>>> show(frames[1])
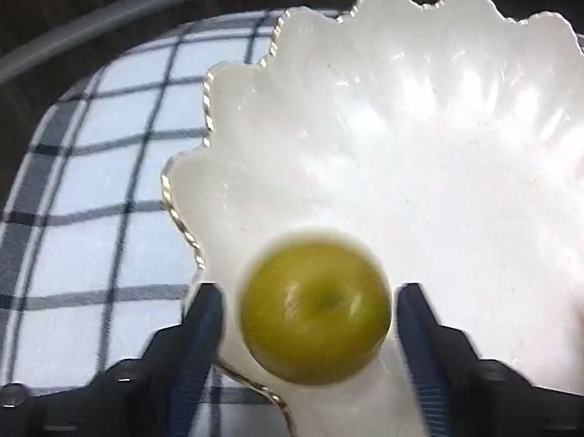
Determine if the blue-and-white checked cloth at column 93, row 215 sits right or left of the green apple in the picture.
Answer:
Left
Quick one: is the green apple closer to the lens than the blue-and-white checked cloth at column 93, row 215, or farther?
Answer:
Closer
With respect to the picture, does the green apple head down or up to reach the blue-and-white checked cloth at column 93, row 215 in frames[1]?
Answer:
Up
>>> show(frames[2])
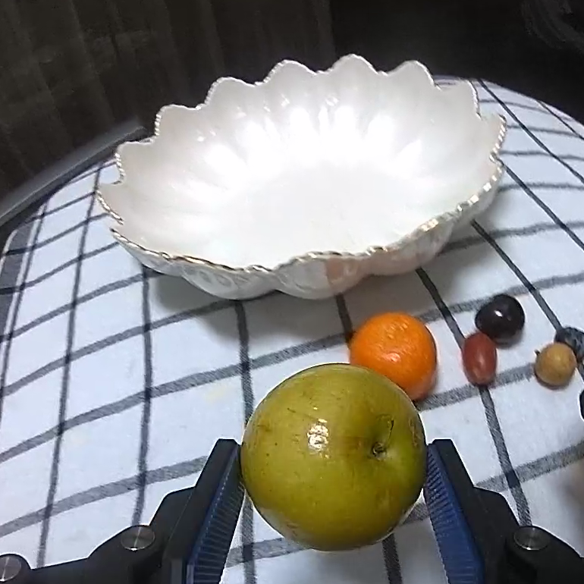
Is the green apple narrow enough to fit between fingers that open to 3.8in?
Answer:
Yes
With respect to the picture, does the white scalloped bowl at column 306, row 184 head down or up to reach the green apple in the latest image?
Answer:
Down
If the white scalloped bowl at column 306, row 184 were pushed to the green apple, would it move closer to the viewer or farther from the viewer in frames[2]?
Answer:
Closer
